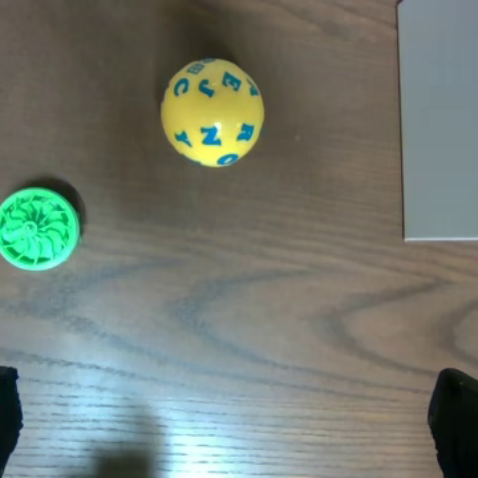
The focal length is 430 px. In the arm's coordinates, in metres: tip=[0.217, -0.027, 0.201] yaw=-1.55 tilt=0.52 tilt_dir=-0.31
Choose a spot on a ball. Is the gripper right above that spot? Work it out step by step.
Ball: pixel (211, 106)
Going straight down, the gripper lands at: (163, 297)
Offset right in the image ≈ 0.022 m
Offset up in the image ≈ 0.115 m
Image right, in the arm's axes = (cos(yaw), sin(yaw)) = (cos(-1.55), sin(-1.55)) = (0.021, -1.000)
Image up, in the arm's axes = (-sin(yaw), cos(yaw)) = (1.000, 0.021)
Move = offset right * image right + offset up * image up = 0.022 * (0.021, -1.000) + 0.115 * (1.000, 0.021) = (0.115, -0.020) m
New position = tip + move = (0.217, -0.027) + (0.115, -0.020) = (0.332, -0.047) m
Distance to move = sqrt(0.115^2 + (-0.020)^2) = 0.117 m
Lined up (within 0.02 m)? 0.117 >= 0.02, so no
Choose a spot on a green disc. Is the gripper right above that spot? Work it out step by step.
Green disc: pixel (35, 225)
Going straight down, the gripper lands at: (163, 297)
Offset right in the image ≈ -0.081 m
Offset up in the image ≈ 0.048 m
Image right, in the arm's axes = (cos(yaw), sin(yaw)) = (cos(-1.55), sin(-1.55)) = (0.021, -1.000)
Image up, in the arm's axes = (-sin(yaw), cos(yaw)) = (1.000, 0.021)
Move = offset right * image right + offset up * image up = -0.081 * (0.021, -1.000) + 0.048 * (1.000, 0.021) = (0.046, 0.082) m
New position = tip + move = (0.217, -0.027) + (0.046, 0.082) = (0.263, 0.055) m
Distance to move = sqrt(0.046^2 + 0.082^2) = 0.094 m
Lined up (within 0.02 m)? 0.094 >= 0.02, so no
